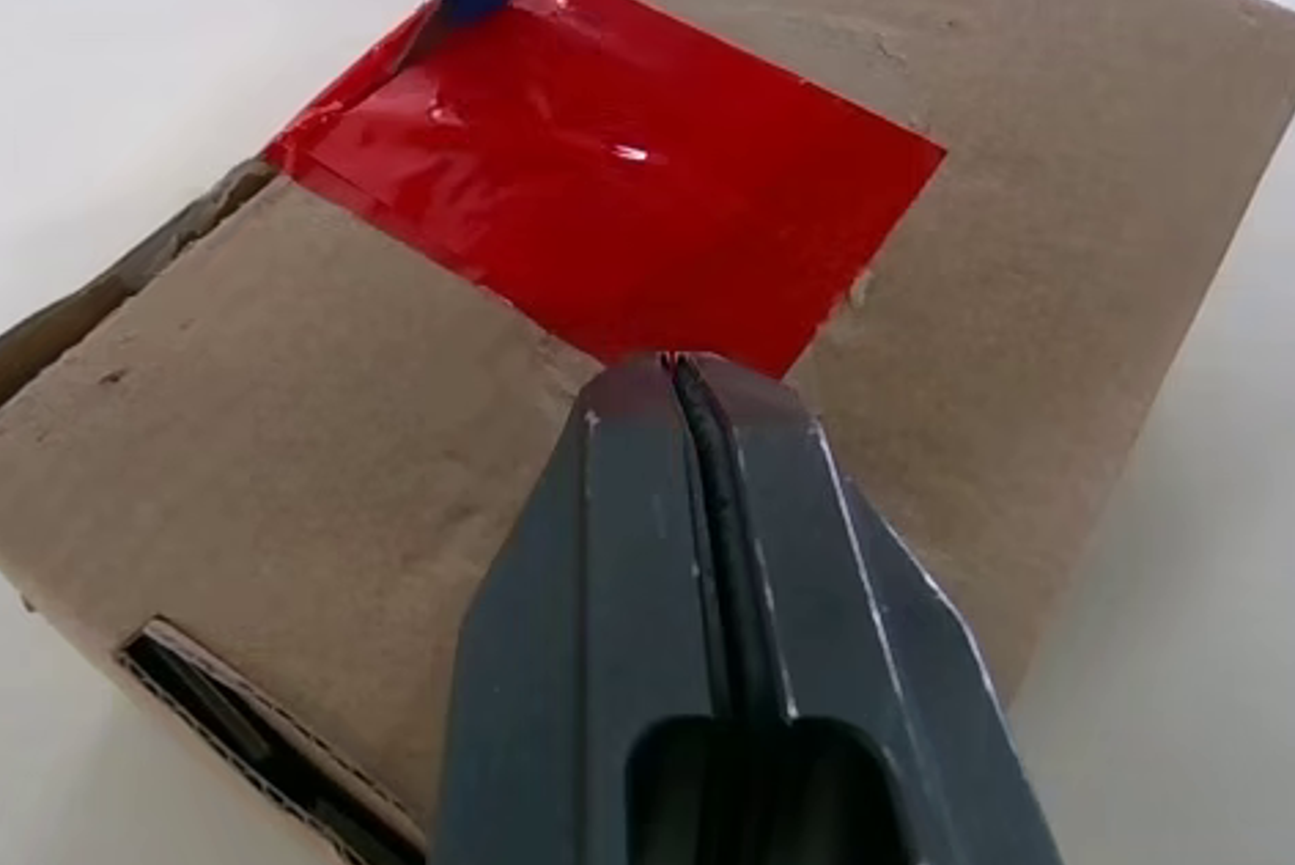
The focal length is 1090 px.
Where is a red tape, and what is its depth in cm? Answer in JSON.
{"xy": [659, 193], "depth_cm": 11.7}
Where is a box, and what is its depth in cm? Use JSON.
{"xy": [245, 462], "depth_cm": 9.6}
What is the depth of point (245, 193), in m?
0.117
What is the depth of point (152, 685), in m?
0.088
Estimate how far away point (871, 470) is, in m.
0.106
